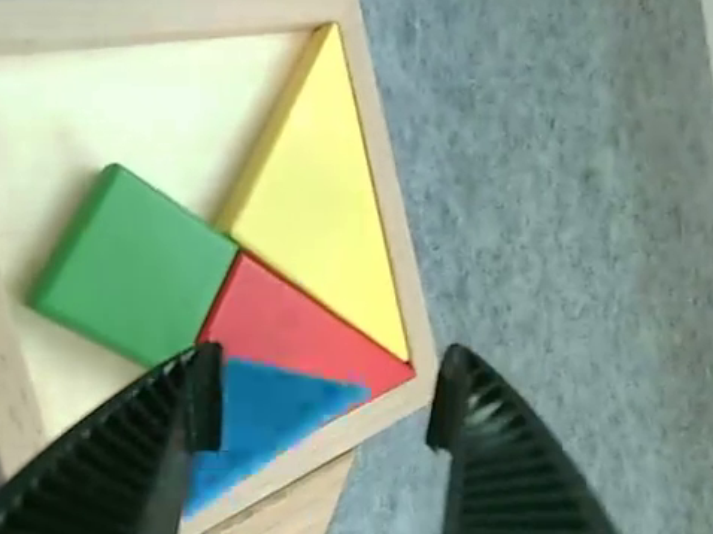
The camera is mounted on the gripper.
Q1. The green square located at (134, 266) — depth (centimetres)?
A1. 14.3 centimetres, roughly.

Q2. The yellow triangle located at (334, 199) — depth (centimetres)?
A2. 17.8 centimetres, roughly.

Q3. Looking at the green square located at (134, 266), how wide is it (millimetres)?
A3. It's about 36 millimetres across.

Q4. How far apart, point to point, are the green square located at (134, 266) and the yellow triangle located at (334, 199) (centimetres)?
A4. The distance is about 6.0 centimetres.

